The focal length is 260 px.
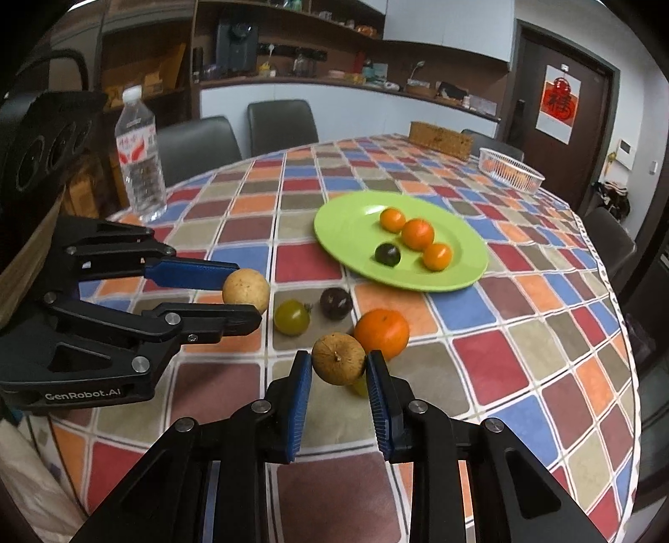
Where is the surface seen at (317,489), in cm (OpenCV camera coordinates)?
(-1.1, 12.6, 11.1)

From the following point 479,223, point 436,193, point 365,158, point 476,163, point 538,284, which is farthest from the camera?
point 476,163

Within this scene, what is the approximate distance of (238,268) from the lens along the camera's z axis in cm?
14.6

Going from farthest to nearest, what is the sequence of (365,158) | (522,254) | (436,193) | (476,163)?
(476,163)
(365,158)
(436,193)
(522,254)

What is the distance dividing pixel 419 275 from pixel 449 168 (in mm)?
585

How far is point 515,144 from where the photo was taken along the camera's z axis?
165.0 cm

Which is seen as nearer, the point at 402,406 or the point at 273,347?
the point at 402,406

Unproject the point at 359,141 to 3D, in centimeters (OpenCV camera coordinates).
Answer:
(8.4, -45.0, 81.8)

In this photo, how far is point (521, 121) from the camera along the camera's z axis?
4.953 ft

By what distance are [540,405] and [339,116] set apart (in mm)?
1681

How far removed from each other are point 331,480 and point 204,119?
3.429 ft

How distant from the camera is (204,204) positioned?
375mm

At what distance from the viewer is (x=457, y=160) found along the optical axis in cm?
80.4

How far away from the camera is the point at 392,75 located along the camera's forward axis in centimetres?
181.2

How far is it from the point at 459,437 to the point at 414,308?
0.579 ft

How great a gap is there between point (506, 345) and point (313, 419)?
0.614 feet

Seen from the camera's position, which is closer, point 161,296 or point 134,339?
point 134,339

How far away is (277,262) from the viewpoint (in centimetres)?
26.9

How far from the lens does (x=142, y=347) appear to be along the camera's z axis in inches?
2.81

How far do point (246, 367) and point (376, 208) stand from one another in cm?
27.9

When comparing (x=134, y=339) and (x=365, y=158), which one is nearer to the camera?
(x=134, y=339)

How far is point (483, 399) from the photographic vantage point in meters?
0.160

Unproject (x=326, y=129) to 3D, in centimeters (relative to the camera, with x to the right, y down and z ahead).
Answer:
(-5.0, -85.1, 139.2)
